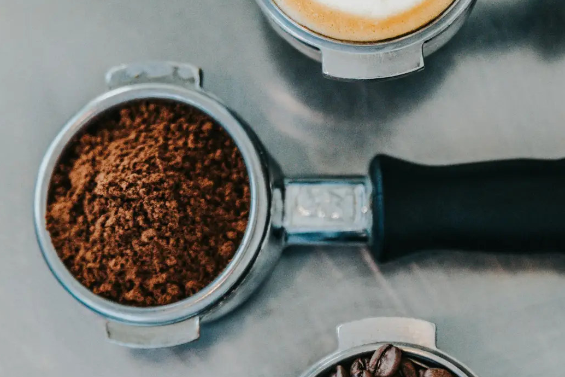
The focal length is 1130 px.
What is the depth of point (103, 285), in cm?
31.7
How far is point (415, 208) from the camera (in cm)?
31.7
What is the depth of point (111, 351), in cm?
34.8
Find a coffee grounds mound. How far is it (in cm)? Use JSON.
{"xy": [148, 204], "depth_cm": 30.8}
